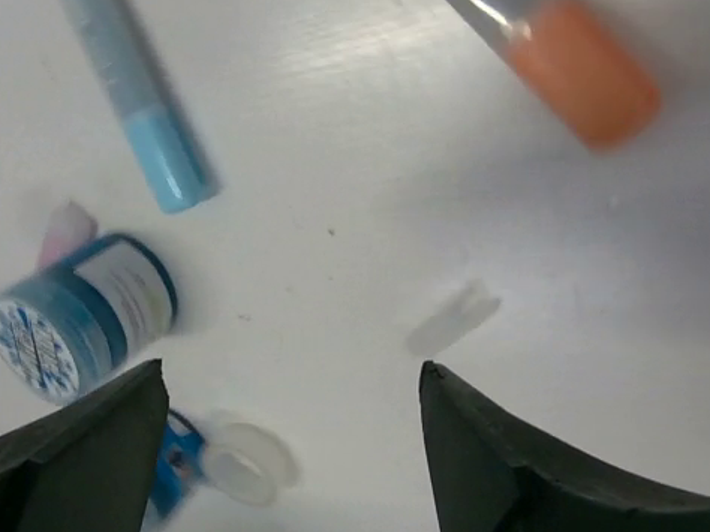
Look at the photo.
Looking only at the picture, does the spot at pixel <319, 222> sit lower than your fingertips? Nope.
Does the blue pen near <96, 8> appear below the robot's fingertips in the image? Nope.
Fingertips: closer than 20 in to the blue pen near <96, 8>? Yep.
